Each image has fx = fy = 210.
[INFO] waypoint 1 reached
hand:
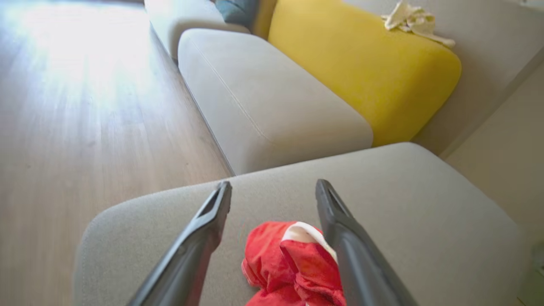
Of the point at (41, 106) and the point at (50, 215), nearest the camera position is the point at (50, 215).
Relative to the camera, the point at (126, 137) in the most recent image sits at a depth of 99 centimeters.
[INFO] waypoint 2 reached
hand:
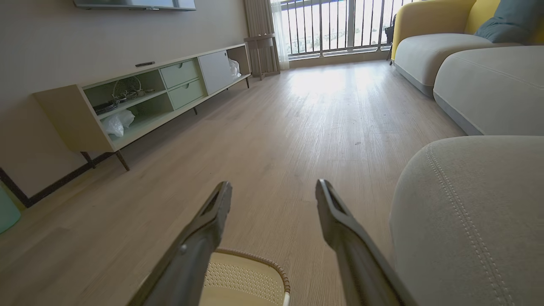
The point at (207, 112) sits 198 centimeters from the camera.
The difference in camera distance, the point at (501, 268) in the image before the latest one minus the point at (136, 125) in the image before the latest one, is -64 centimeters.
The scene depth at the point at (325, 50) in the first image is 105 centimeters.
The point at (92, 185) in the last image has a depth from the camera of 113 centimeters.
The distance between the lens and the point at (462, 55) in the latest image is 96 centimeters.
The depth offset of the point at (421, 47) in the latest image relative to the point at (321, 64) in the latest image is -163 centimeters.
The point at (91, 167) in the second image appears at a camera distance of 132 centimeters.
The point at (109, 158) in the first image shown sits 87 centimeters from the camera.
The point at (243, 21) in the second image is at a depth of 288 centimeters.
